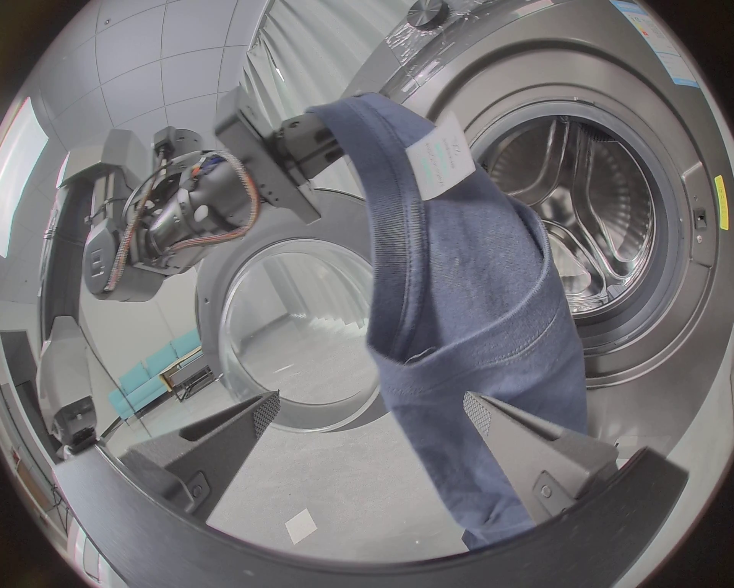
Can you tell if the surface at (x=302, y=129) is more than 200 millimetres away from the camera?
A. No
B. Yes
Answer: A
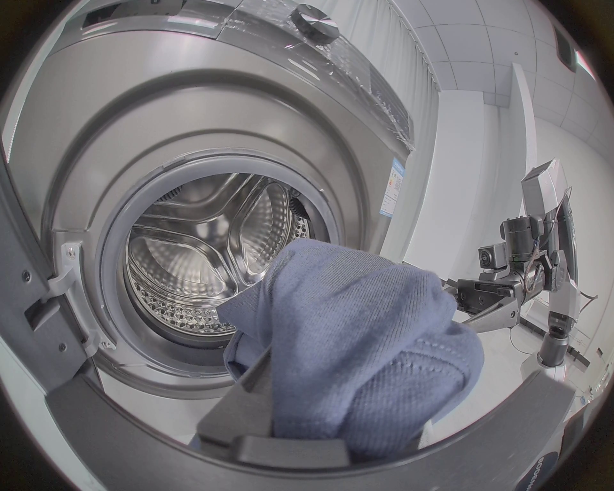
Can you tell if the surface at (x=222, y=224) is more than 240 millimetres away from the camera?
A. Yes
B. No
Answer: A
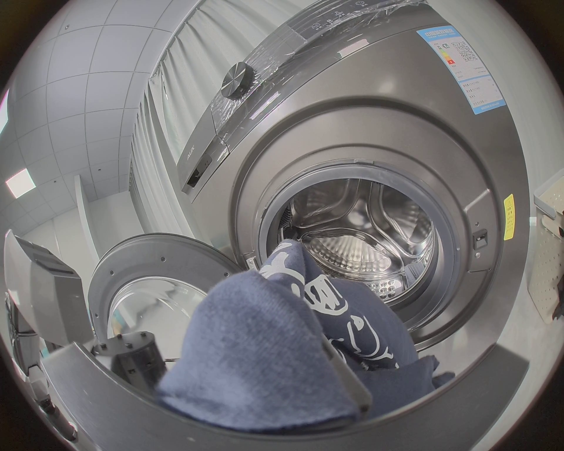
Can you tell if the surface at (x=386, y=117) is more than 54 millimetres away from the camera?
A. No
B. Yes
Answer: B
